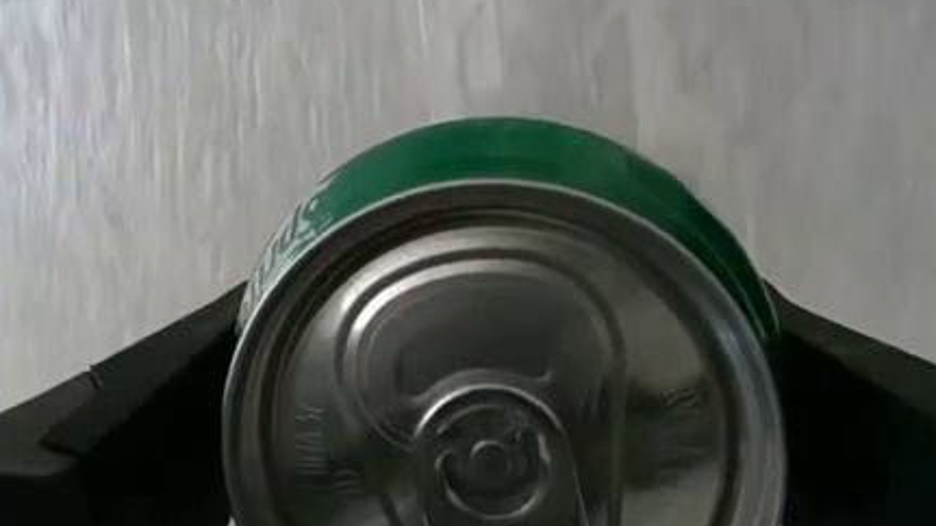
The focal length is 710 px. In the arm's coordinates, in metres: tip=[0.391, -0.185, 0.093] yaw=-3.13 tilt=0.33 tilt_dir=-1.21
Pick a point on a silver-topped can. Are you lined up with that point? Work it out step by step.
Silver-topped can: at (504, 416)
Where the gripper would land: (504, 318)
Gap right in the picture ~ 0.001 m
Gap up in the picture ~ -0.003 m
Picture right, in the arm's axes = (cos(yaw), sin(yaw)) = (cos(-3.13), sin(-3.13)) = (-1.000, -0.012)
Picture up, in the arm's axes = (-sin(yaw), cos(yaw)) = (0.012, -1.000)
Move = gap right * picture right + gap up * picture up = 0.001 * (-1.000, -0.012) + (-0.003) * (0.012, -1.000) = (-0.001, 0.003) m
Target = tip + move = (0.391, -0.185) + (-0.001, 0.003) = (0.390, -0.182) m
Distance to move = sqrt((-0.001)**2 + 0.003**2) = 0.003 m
Lined up (within 0.02 m)? 0.003 < 0.02, so yes
